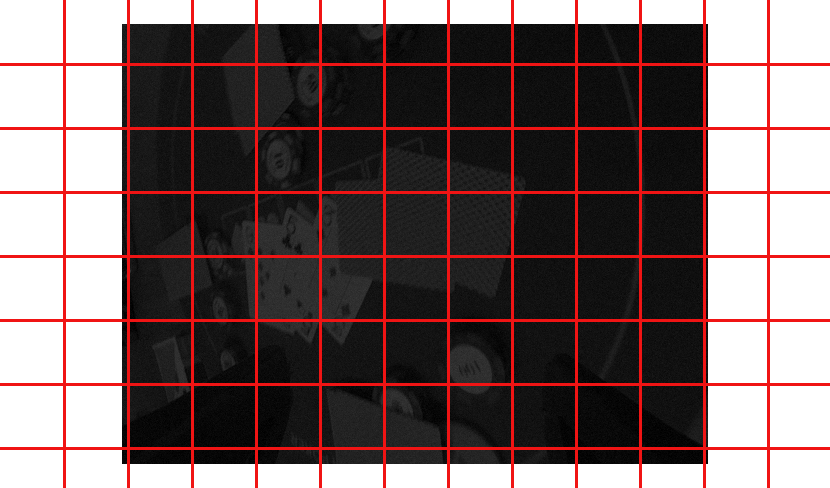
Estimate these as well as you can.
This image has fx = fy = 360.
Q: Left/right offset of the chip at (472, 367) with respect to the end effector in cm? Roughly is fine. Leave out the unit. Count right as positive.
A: +3
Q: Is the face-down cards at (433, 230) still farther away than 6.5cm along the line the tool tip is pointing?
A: Yep
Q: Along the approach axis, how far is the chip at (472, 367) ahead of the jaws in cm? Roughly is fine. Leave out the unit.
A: 7
